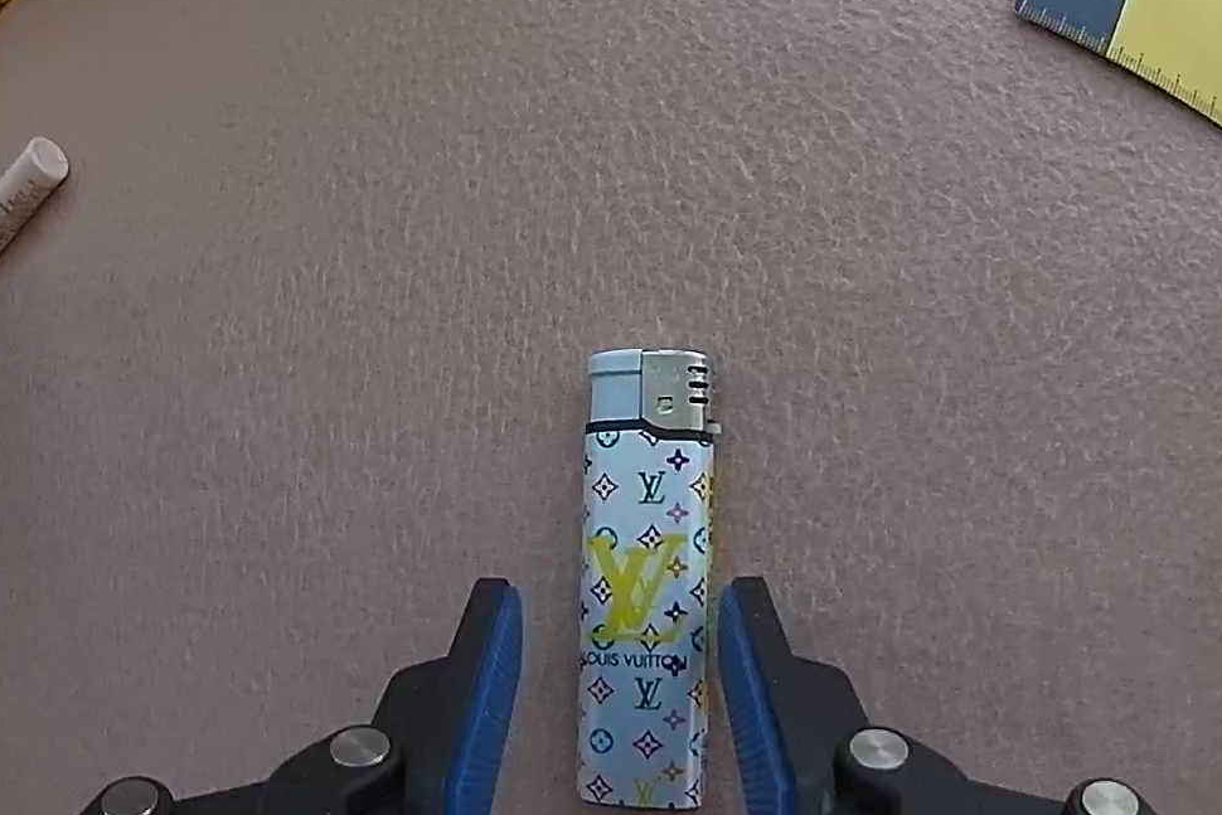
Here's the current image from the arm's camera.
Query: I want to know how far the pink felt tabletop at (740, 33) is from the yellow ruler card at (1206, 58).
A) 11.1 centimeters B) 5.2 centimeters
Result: A) 11.1 centimeters
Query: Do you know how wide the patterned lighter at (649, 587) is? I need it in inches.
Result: 0.8 inches
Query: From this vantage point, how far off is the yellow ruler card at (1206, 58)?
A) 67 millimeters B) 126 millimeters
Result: B) 126 millimeters
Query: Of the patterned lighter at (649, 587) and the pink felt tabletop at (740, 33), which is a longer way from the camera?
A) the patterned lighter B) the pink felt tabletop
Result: B) the pink felt tabletop
